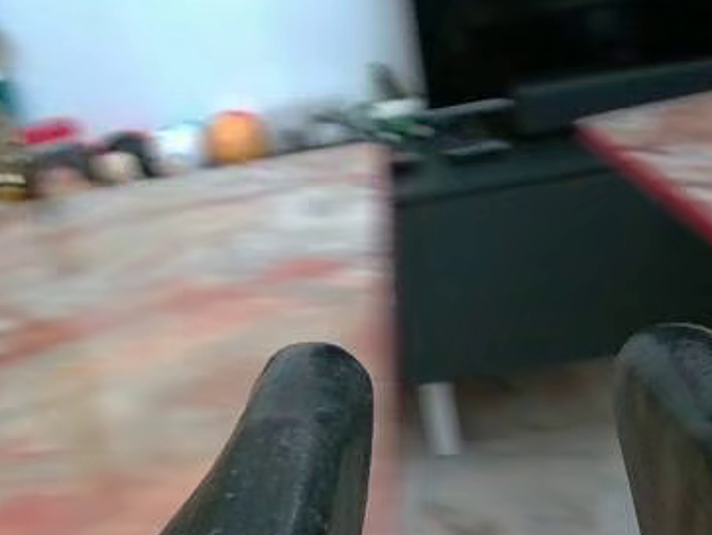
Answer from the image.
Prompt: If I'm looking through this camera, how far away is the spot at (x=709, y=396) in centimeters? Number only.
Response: 7.8

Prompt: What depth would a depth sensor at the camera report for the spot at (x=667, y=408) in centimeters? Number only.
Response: 8.2

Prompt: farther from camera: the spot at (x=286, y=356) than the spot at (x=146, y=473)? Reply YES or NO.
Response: NO.

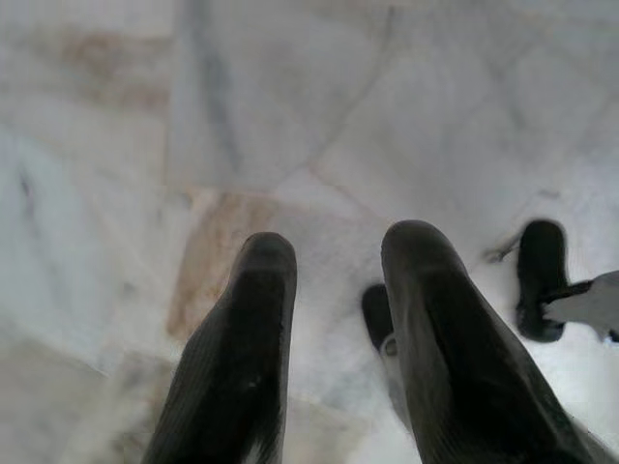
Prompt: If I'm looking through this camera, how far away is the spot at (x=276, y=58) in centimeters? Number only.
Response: 63.9

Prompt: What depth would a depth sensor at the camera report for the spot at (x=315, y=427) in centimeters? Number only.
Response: 65.7

